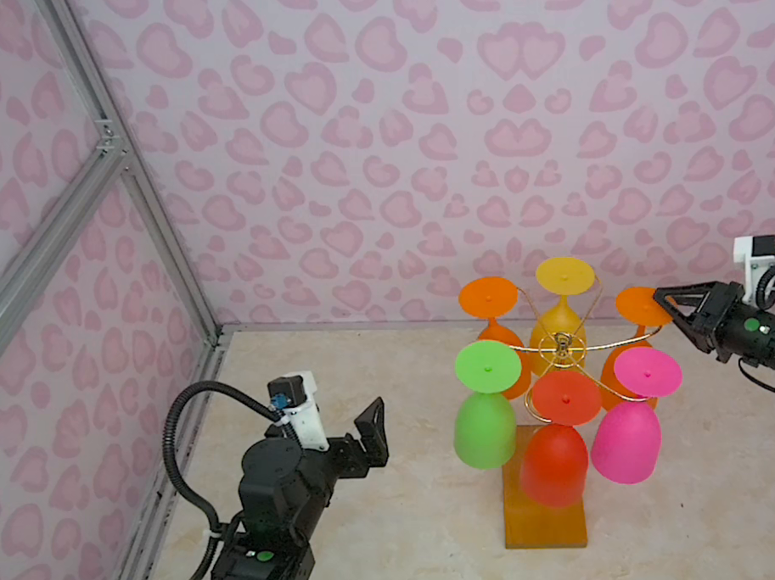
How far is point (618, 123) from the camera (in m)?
0.96
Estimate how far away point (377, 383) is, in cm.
114.0
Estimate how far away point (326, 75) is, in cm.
90.6
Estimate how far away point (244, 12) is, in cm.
84.5
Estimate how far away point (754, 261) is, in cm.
73.3
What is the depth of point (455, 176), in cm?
102.8
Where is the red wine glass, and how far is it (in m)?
(556, 454), 0.740 m
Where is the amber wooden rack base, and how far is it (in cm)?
(526, 522), 94.1 cm
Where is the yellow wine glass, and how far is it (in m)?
(558, 342), 0.755 m
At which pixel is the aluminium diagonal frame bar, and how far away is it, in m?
(99, 165), 0.888 m
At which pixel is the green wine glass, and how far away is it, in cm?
(485, 415), 77.1 cm
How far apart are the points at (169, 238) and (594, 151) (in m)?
0.72
